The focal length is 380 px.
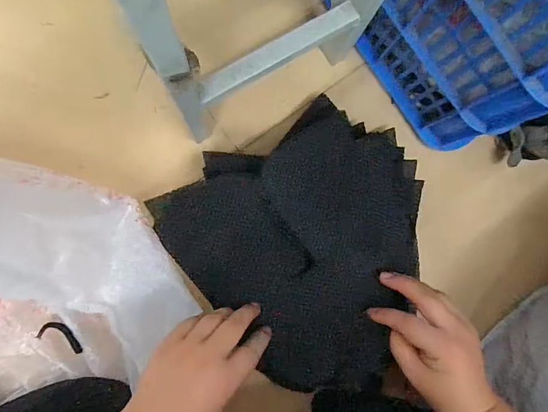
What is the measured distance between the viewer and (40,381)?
0.421m

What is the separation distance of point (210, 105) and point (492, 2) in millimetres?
301

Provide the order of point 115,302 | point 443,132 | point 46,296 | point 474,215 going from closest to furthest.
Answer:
1. point 46,296
2. point 115,302
3. point 443,132
4. point 474,215

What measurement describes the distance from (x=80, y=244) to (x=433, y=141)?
41.2 cm

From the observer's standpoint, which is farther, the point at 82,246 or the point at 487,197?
the point at 487,197

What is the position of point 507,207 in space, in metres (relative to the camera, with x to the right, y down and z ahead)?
(0.307, 0.002, 0.503)

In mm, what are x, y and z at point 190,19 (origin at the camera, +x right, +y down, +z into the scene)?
(-95, -212, 433)

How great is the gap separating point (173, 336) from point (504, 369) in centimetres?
35.6

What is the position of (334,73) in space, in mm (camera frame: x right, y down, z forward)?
(77, -169, 488)

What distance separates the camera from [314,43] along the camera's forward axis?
36.1cm

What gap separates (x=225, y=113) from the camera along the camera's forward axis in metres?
0.468

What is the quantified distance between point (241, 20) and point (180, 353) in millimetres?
380

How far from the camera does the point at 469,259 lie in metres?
0.508

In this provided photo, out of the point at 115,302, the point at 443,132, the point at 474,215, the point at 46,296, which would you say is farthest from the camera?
the point at 474,215

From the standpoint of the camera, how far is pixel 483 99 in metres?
0.369

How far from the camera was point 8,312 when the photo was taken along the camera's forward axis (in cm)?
41.8

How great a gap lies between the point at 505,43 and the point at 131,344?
0.452m

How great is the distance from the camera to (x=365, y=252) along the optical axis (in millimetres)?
455

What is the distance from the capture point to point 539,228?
0.500 metres

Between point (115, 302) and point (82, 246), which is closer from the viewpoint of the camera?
point (82, 246)

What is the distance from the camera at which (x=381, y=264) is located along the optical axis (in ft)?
1.478

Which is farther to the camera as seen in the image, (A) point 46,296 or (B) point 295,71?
(B) point 295,71

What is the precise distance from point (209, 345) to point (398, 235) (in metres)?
0.259
